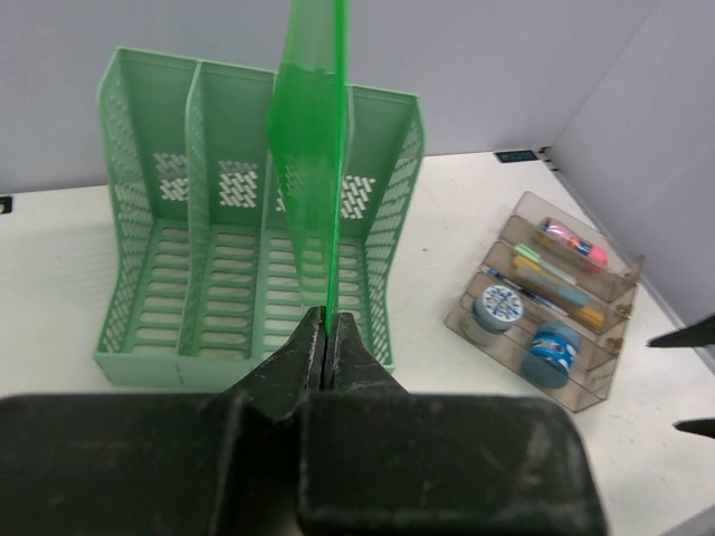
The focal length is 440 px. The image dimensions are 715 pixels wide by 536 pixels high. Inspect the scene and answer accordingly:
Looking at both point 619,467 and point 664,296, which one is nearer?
point 619,467

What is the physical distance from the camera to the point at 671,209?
793 millimetres

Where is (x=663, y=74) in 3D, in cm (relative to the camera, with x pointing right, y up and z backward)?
(55.7, 35.1, -76.9)

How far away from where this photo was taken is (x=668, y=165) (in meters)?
0.787

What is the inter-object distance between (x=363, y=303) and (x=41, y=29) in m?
0.507

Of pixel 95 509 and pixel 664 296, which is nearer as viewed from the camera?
pixel 95 509

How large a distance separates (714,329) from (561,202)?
1.666ft

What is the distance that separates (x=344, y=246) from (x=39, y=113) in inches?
17.54

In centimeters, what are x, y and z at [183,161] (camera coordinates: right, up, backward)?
(-21.2, 14.2, -56.0)

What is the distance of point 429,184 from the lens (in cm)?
83.4

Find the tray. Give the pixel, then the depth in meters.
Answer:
(613, 350), 0.628 meters

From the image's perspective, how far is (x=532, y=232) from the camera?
0.759m

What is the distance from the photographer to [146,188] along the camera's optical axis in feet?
1.928

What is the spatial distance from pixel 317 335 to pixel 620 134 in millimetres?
964

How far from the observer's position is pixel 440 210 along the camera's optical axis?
799 millimetres

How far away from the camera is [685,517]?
0.564m

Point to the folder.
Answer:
(318, 146)

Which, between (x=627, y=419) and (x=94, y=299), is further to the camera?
(x=627, y=419)

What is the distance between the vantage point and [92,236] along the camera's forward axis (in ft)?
2.042

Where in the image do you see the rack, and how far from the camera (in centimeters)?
(169, 280), 60.1 centimeters
